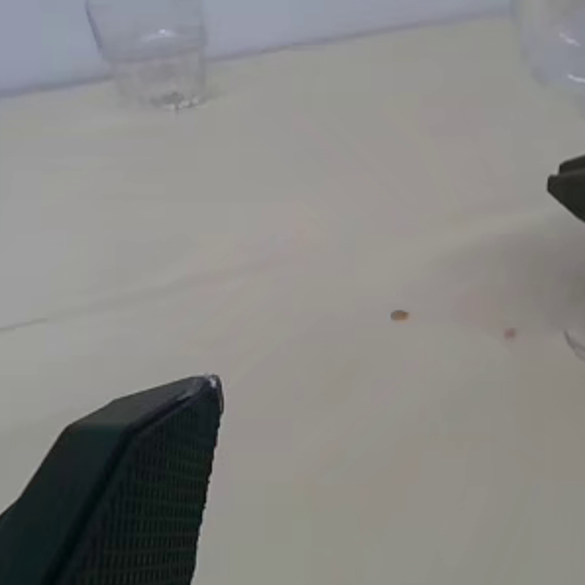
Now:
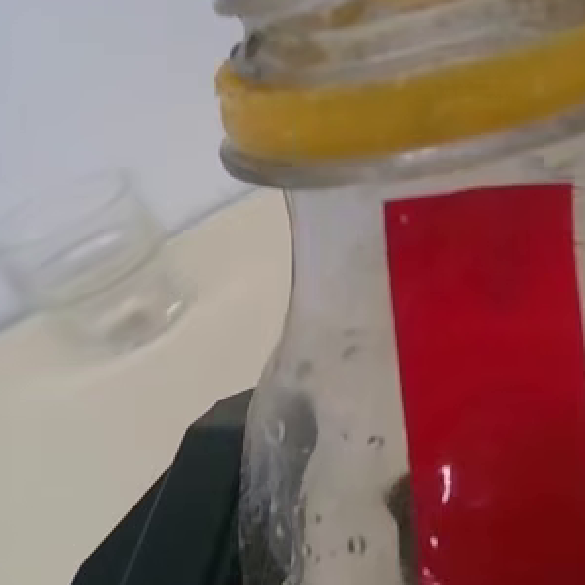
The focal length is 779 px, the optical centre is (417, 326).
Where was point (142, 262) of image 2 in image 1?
[189, 55]
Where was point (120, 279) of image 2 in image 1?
[170, 61]
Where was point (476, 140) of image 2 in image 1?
out of view
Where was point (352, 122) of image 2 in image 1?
out of view
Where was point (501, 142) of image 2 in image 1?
out of view
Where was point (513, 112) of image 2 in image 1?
out of view
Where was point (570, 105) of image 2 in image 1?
out of view
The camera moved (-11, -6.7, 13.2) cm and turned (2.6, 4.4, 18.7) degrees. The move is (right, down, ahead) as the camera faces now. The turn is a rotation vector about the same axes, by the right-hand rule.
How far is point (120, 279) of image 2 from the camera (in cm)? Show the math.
Match in image 1: (170, 61)
Lens distortion: small
With the camera's turn undone = (170, 61) rotated by (-2.6, -4.4, -18.7) degrees = (38, 196)
Parallax in y = 196 − 279 = -83 px
Pixels from centre = 196 − 326 = -130 px
Depth = (focal length × move down − pixels from centre × move ahead) ÷ parallax = (779 × (-6.7) − (-130) × 13.2) ÷ (-83) = (-5219.3 − (-1716)) ÷ (-83) = -3503.3 ÷ (-83) = 42.2 cm
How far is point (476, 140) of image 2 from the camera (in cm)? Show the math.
Match in image 1: out of view, so can't triangulate
Depth by eye ≈ 5.9 cm
